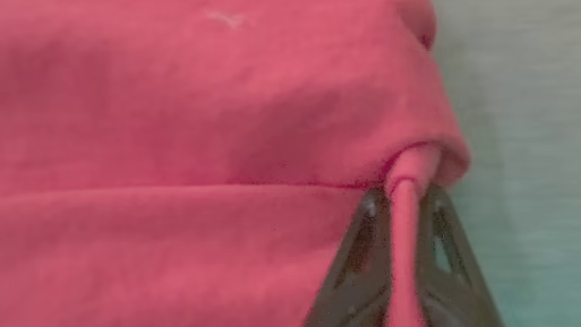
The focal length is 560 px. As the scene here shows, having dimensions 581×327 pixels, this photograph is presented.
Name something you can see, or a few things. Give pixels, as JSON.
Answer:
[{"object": "garment", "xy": [44, 160]}]

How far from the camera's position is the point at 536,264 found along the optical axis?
0.361ft

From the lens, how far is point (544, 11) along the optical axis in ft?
0.483

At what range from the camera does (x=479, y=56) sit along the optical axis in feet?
0.470

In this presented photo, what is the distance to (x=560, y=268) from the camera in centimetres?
10.8
